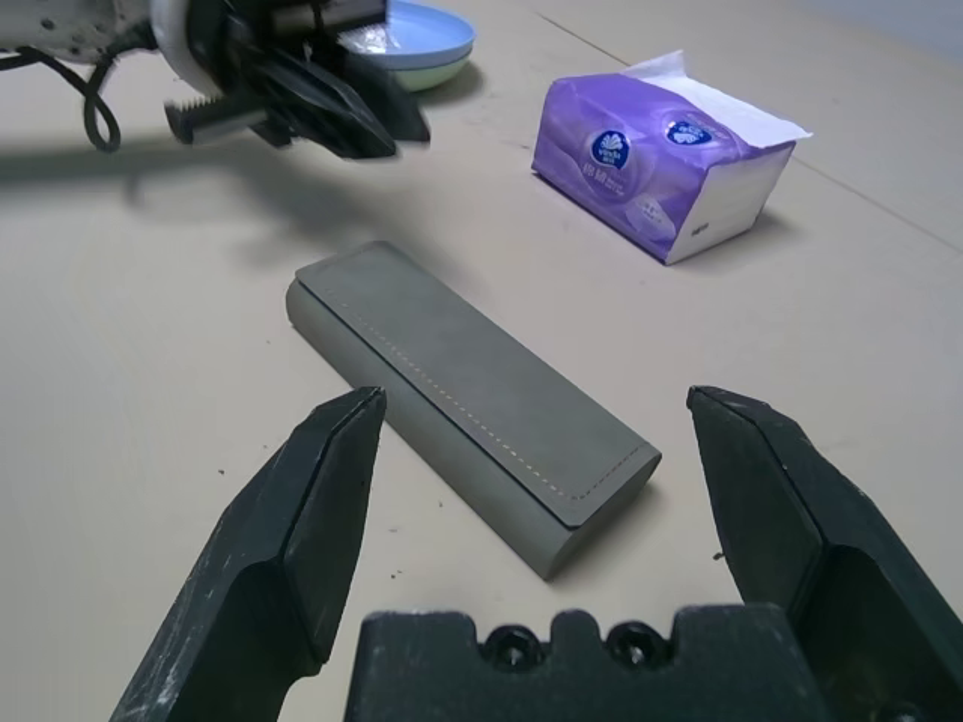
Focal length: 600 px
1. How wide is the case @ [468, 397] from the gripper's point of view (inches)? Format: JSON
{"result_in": 2}
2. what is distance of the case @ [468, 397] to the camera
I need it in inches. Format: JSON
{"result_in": 8}
